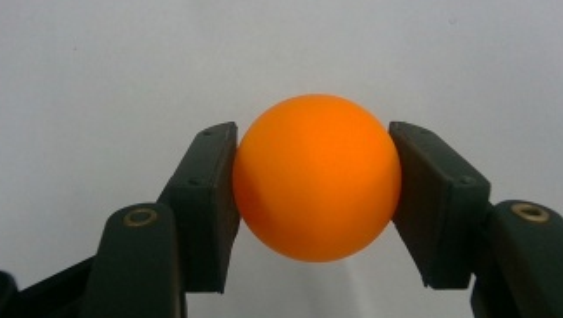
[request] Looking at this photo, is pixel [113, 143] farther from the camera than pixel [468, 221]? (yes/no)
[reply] yes
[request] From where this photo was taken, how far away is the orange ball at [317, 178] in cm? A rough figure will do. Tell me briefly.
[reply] Somewhere near 9 cm.
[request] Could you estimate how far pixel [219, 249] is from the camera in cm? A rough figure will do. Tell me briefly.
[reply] About 8 cm from the camera.
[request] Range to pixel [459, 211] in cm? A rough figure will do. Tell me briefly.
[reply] Maybe 8 cm.
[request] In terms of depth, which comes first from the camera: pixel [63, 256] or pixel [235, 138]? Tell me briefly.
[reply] I'd say pixel [235, 138].
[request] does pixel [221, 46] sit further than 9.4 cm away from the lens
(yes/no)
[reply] yes
